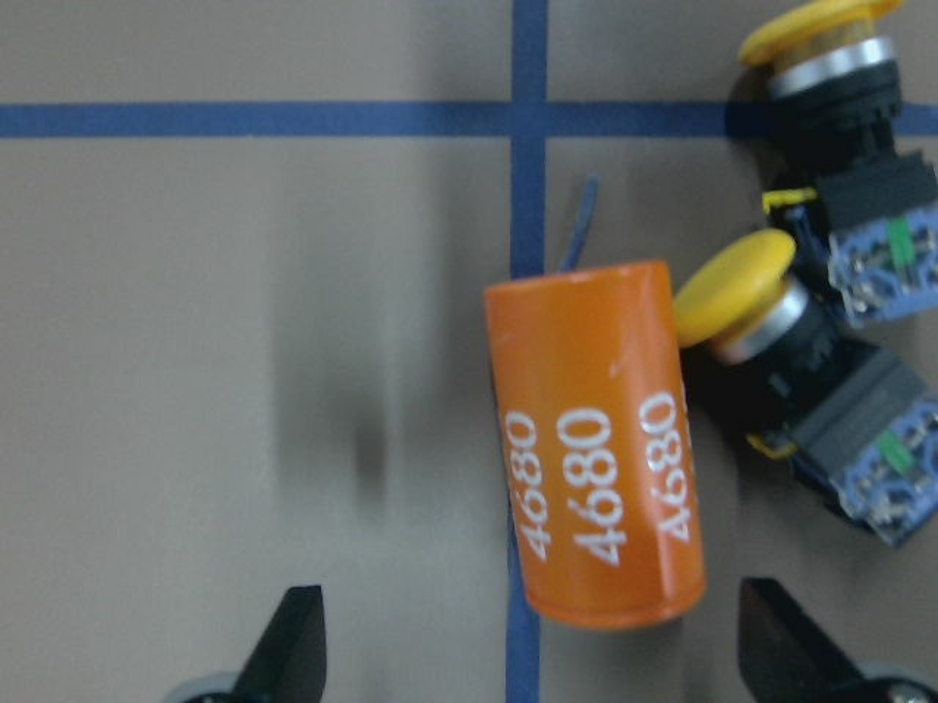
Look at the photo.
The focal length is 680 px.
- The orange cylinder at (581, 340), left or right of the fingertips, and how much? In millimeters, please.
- Right: 12 millimeters
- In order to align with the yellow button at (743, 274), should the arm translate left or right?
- Right
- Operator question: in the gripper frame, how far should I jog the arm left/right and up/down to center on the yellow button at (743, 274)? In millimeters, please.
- Right: 52 millimeters, up: 76 millimeters
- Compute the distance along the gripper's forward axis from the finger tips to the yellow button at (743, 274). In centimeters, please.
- 1.1 centimeters
